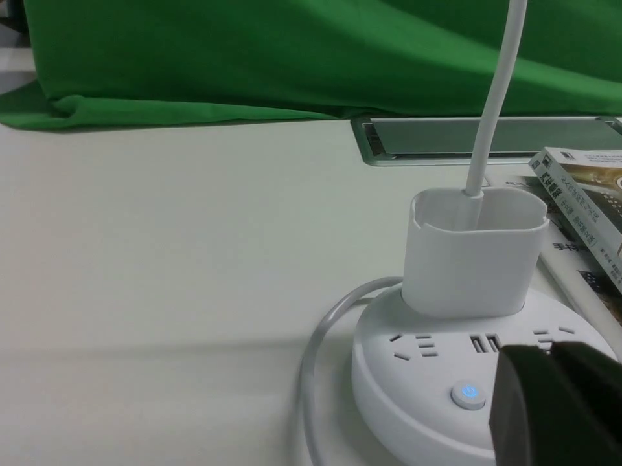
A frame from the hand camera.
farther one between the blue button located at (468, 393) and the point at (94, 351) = the point at (94, 351)
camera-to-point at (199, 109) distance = 630 mm
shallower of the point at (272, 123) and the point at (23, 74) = the point at (272, 123)
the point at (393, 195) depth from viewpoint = 497 mm
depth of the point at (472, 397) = 263 mm
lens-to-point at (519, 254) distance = 293 mm
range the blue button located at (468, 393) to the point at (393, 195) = 255 mm
